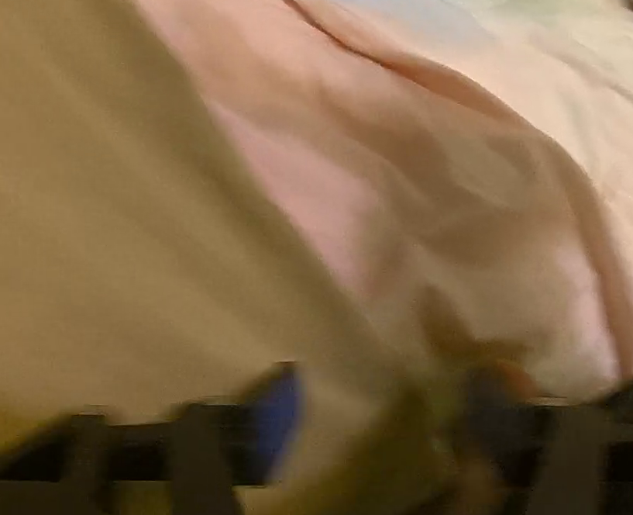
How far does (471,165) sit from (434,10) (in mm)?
166

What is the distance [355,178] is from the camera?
21.8 cm

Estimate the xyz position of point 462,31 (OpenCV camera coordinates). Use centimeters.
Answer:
(9.4, -14.9, 35.0)

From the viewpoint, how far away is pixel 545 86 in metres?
0.361

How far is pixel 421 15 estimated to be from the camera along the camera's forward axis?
332mm

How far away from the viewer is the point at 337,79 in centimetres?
23.9

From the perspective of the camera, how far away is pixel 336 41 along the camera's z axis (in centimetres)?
26.6

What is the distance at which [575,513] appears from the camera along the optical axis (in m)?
0.062

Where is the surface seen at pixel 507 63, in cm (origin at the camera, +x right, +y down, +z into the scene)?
(12.6, -13.1, 35.6)

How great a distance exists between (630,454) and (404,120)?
18.5cm

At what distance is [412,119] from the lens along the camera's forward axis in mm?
240

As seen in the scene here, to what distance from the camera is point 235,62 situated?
8.77 inches

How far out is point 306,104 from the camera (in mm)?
225

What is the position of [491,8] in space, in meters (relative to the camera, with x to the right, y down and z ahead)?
(0.132, -0.193, 0.401)

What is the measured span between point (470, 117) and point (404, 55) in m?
0.049
